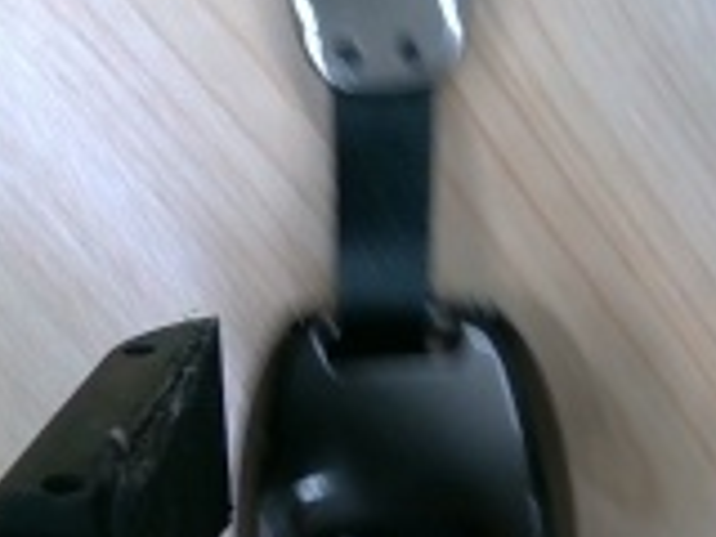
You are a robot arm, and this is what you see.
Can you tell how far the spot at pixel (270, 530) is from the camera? 108 millimeters.
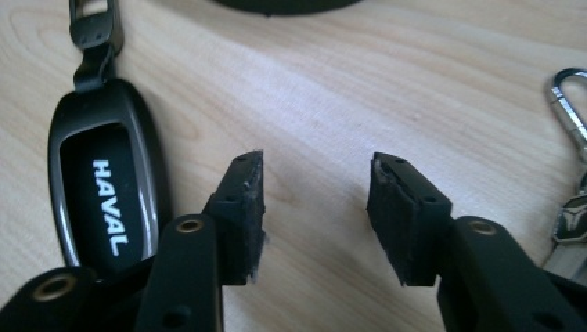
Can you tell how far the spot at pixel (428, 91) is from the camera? 127 millimeters.
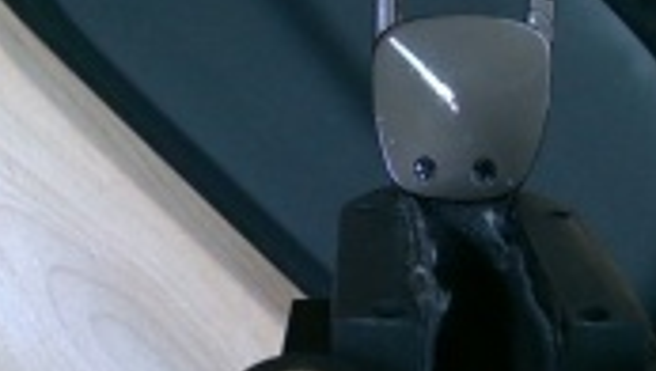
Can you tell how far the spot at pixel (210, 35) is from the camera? 285 millimeters.
